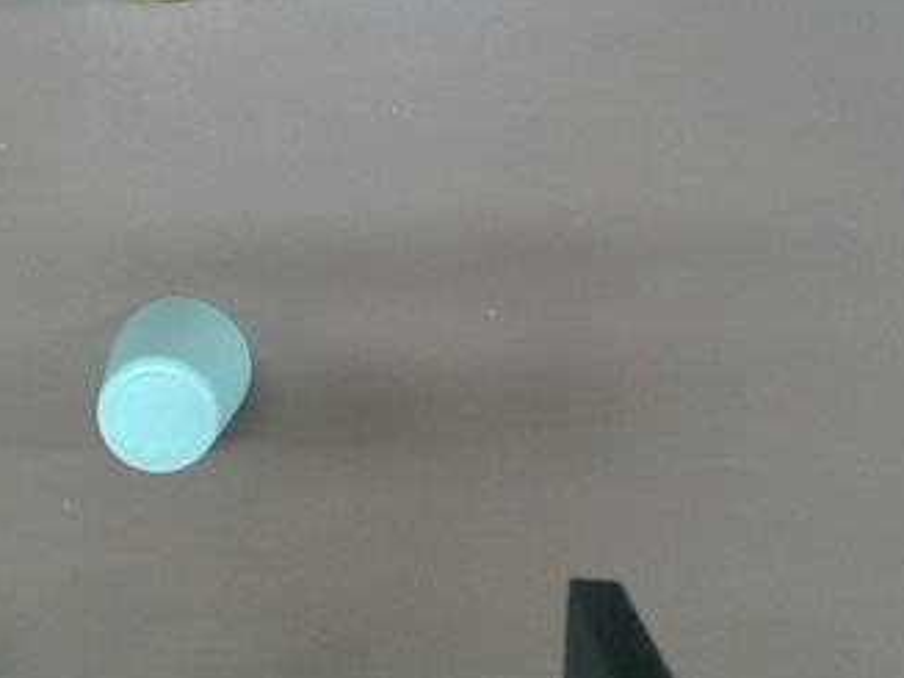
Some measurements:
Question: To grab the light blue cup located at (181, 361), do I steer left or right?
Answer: Hmm, left.

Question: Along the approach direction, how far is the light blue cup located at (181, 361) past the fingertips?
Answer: The light blue cup located at (181, 361): 32.6 cm.

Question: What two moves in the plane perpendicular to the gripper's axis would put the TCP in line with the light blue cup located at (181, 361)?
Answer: You'd move 5.6 cm left and 4.5 cm down.

